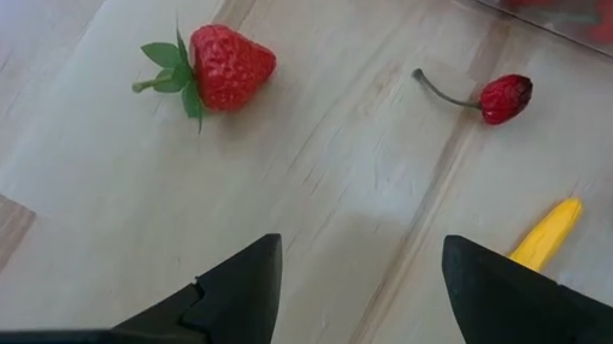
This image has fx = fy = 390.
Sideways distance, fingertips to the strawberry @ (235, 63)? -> 4.4 cm to the left
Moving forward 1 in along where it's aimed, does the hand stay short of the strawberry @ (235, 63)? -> yes
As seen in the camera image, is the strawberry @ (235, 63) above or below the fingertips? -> above
